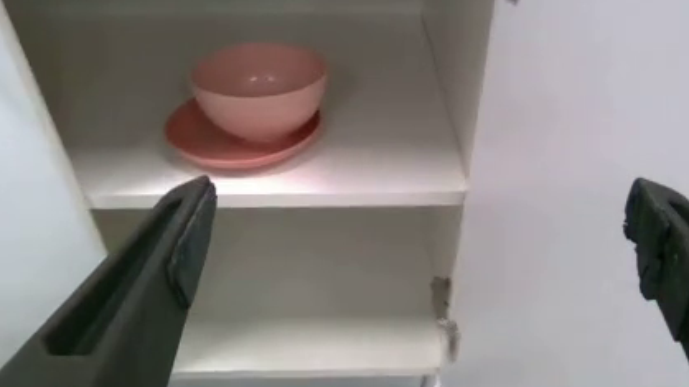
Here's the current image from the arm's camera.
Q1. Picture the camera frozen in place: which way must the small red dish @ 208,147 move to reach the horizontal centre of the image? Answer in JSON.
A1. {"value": "right"}

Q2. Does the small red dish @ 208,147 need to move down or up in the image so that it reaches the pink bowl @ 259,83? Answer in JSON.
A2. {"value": "up"}

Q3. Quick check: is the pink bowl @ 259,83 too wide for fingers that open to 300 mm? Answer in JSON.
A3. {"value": false}

